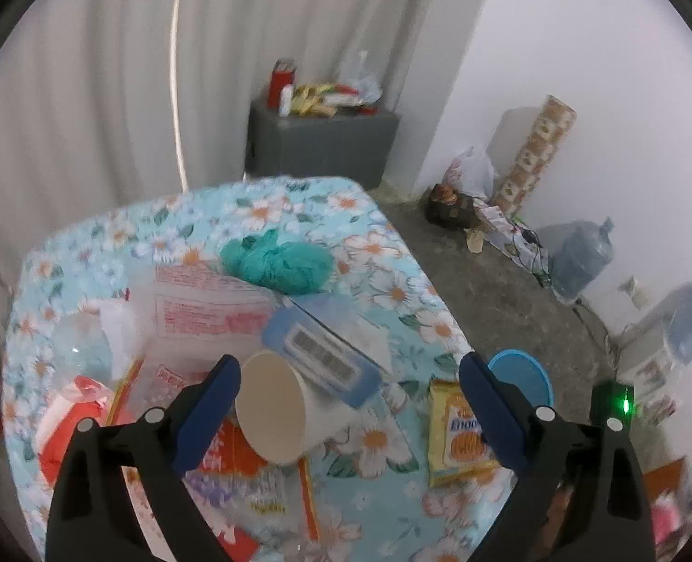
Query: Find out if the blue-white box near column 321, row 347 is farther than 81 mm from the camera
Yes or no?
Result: yes
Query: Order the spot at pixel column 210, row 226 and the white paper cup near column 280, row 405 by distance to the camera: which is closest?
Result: the white paper cup near column 280, row 405
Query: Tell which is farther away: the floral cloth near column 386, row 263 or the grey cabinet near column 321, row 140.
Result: the grey cabinet
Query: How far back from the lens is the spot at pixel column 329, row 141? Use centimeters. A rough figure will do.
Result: ~91 cm
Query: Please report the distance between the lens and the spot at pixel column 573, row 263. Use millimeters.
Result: ~1026 mm
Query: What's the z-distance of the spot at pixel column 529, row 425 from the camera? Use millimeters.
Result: ~60 mm
